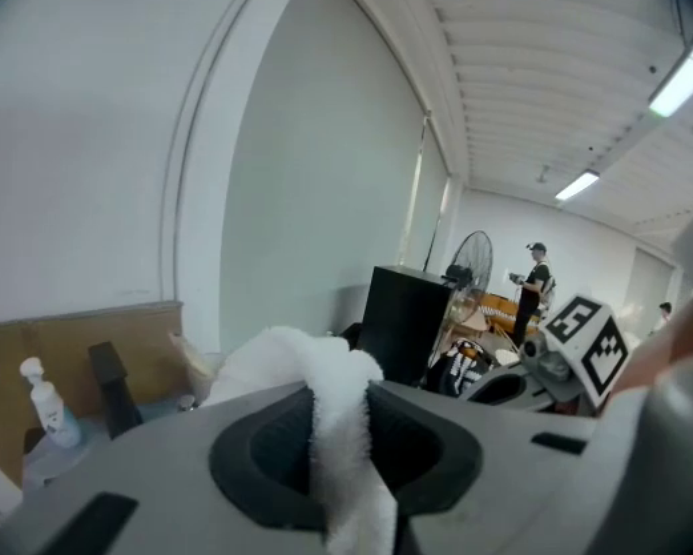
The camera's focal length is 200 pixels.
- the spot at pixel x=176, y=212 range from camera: 0.310 meters
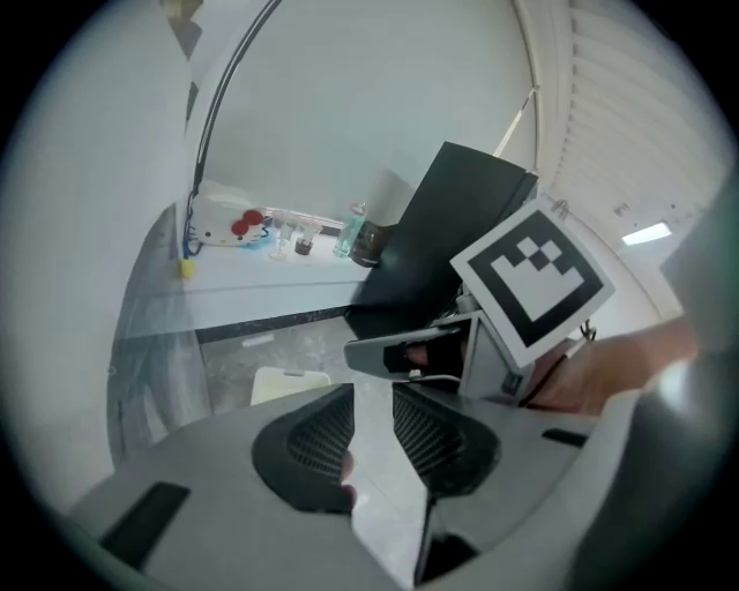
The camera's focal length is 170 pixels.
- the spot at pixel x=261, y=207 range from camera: 0.435 meters
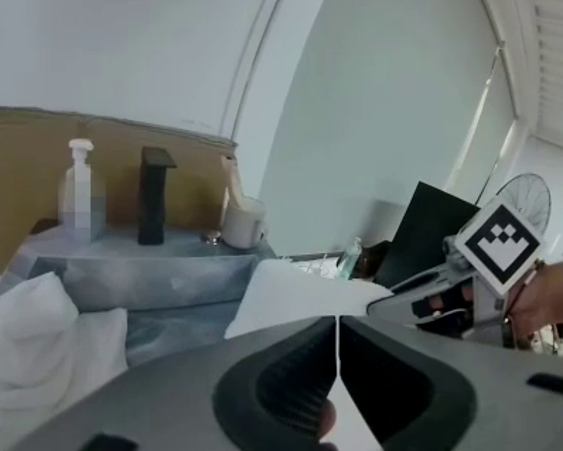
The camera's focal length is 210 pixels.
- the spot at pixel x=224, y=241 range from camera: 0.473 meters
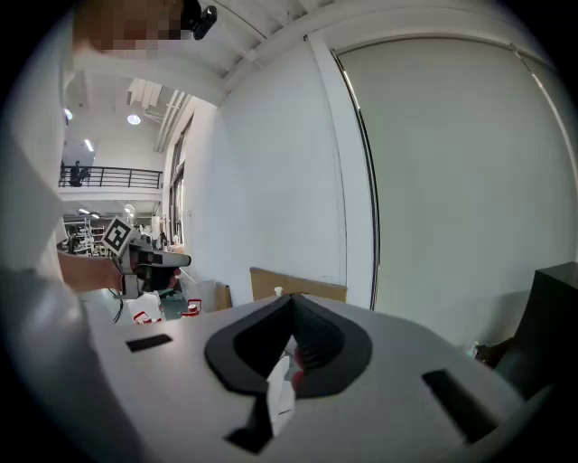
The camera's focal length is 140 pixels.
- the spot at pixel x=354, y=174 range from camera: 0.477 meters
